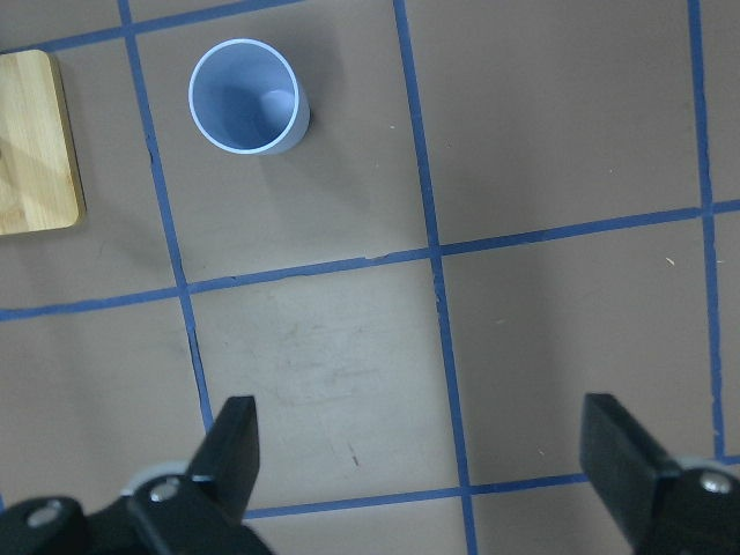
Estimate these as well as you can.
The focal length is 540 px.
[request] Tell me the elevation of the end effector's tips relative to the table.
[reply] 13.3 inches
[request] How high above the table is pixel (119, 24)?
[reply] 0.0 inches
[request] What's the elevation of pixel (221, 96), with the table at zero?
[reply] 2.3 inches
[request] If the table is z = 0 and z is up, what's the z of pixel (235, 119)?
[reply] 1.3 inches
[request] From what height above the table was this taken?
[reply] 19.3 inches
